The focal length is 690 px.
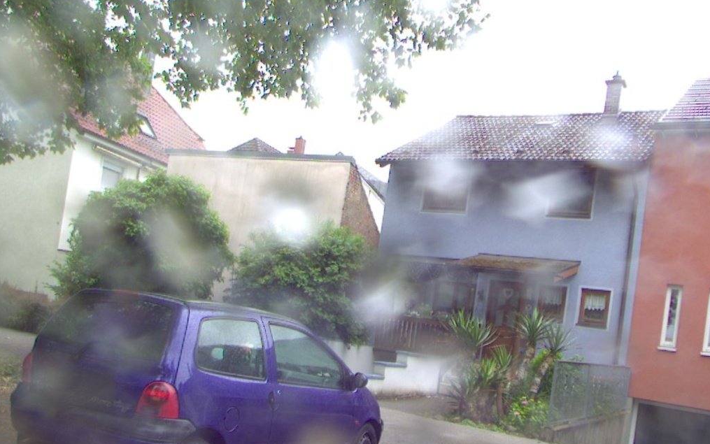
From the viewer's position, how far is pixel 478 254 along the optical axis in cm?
1819

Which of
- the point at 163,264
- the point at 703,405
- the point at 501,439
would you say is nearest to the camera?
the point at 501,439

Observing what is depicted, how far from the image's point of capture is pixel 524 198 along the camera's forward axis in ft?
58.5

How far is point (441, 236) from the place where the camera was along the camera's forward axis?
1880 centimetres

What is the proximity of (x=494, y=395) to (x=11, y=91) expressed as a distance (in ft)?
32.9

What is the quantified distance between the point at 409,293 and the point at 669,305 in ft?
23.6

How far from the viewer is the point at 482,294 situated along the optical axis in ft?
58.3

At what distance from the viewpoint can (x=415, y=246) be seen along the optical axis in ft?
62.9

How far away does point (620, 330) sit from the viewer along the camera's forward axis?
1583 centimetres

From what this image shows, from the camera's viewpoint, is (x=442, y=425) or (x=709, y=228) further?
(x=709, y=228)

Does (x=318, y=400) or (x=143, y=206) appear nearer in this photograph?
(x=318, y=400)

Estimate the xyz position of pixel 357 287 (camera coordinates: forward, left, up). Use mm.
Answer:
(18066, -77, -1646)

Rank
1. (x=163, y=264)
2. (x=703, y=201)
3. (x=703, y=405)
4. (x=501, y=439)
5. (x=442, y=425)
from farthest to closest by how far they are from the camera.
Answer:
1. (x=163, y=264)
2. (x=703, y=201)
3. (x=703, y=405)
4. (x=442, y=425)
5. (x=501, y=439)

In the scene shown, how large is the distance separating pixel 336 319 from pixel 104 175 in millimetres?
15055

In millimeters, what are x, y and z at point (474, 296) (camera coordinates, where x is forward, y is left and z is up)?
(19555, -3407, -2048)

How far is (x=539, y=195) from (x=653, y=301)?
148 inches

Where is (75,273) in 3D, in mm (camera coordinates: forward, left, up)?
(21251, 8614, -1525)

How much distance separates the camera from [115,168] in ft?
93.8

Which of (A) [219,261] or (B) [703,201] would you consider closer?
(B) [703,201]

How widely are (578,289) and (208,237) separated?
9.55 m

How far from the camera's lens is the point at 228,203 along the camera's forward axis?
23177 millimetres

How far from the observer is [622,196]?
54.4ft

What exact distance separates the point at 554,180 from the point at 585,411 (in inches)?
279
